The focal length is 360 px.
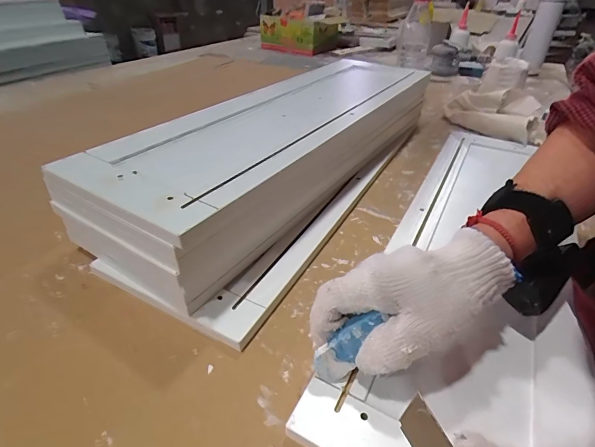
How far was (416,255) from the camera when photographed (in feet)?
0.788

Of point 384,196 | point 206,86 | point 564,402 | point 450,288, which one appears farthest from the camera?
point 206,86

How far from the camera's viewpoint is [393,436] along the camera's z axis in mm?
223

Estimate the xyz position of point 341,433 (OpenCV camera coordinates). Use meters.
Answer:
(0.028, 0.133, 0.226)

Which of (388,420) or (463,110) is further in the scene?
(463,110)

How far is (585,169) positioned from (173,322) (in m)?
0.342

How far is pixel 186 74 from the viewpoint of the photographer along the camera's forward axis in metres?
1.106

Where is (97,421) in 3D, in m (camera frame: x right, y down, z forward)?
(-0.134, 0.133, 0.240)

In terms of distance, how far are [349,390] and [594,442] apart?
6.03 inches

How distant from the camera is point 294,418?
0.231 metres

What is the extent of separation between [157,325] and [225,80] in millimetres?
1065

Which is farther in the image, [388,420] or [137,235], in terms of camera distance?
[137,235]

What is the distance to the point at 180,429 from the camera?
238mm

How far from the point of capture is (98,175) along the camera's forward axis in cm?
31.1

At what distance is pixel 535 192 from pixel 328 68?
18.93 inches

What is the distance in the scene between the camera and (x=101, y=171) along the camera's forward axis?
12.58 inches

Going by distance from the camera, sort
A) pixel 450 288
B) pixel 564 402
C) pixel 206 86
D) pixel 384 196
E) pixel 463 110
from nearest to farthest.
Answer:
1. pixel 450 288
2. pixel 564 402
3. pixel 384 196
4. pixel 463 110
5. pixel 206 86

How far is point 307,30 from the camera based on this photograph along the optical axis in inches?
50.24

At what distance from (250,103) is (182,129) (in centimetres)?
11.9

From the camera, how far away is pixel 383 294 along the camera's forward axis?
22.8 cm

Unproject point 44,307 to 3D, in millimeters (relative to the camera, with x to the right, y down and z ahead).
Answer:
(-228, 76, 321)

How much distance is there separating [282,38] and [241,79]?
0.829 ft

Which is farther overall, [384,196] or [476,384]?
[384,196]
